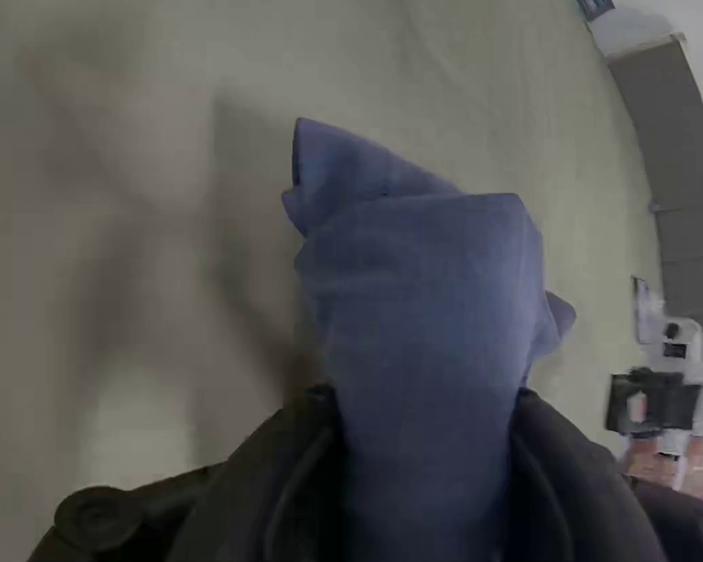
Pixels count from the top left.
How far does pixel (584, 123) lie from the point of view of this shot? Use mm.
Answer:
517 mm
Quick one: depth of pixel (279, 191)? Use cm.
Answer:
14.8 cm
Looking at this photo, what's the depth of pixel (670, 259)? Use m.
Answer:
0.842 m
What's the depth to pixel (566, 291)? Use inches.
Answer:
14.3 in
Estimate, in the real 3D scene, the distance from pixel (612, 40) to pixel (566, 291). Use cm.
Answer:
130.6 cm
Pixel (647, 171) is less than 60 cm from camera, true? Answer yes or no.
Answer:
No
